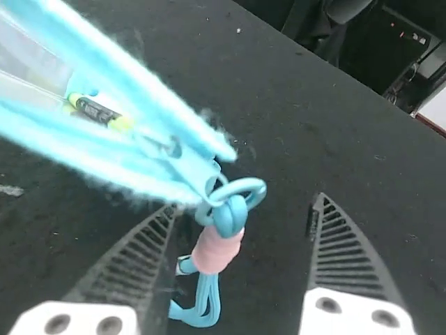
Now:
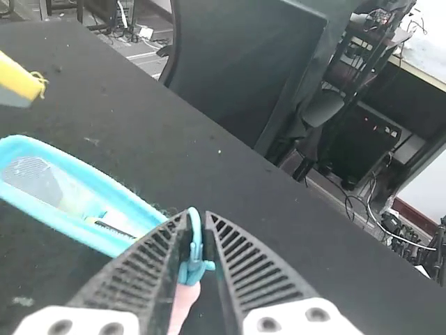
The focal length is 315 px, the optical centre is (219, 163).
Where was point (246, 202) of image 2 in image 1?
[276, 89]
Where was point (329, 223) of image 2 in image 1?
[376, 112]
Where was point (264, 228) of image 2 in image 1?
[299, 117]
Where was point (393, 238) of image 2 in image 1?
hidden
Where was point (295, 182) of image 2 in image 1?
[333, 67]
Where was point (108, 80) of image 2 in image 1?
out of view
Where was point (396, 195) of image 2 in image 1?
[418, 111]
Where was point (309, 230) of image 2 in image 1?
[353, 120]
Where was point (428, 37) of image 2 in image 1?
out of view
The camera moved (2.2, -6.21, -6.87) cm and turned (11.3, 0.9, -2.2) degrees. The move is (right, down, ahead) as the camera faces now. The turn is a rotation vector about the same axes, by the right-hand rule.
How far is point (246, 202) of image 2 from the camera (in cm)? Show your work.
In image 1: (276, 89)
Lens distortion: small
Corrected for the turn = (276, 89) rotated by (-11.3, -0.9, 2.2) degrees = (271, 155)
Disparity in y = 155 - 202 = -47 px
Pixels from centre = 155 - 163 = -8 px
Depth = (focal length * move down - pixels from centre * move ahead) / disparity = (315 * (-6.21) - (-8) * (-6.87)) / (-47) = (-1956.15 - 54.96) / (-47) = -2011.11 / (-47) = 42.8 cm
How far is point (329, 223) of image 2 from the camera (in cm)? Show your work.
In image 1: (376, 112)
Lens distortion: small
Corrected for the turn = (376, 112) rotated by (-11.3, -0.9, 2.2) degrees = (369, 181)
Disparity in y = 181 - 223 = -42 px
Pixels from centre = 181 - 163 = 18 px
Depth = (focal length * move down - pixels from centre * move ahead) / disparity = (315 * (-6.21) - 18 * (-6.87)) / (-42) = (-1956.15 - (-123.66)) / (-42) = -1832.49 / (-42) = 43.6 cm
